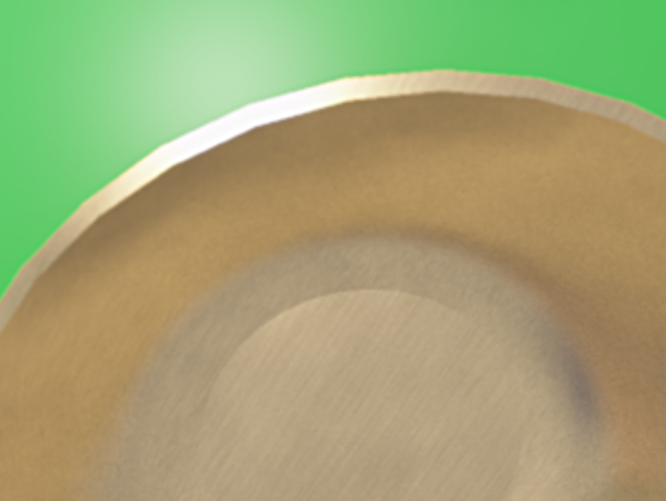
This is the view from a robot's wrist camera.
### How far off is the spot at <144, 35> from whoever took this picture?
177mm.

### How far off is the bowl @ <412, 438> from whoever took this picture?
207mm.

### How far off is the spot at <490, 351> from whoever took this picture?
204mm.

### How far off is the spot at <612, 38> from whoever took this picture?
193mm.

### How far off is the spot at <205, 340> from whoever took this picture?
191mm.

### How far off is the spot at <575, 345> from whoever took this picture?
202mm.

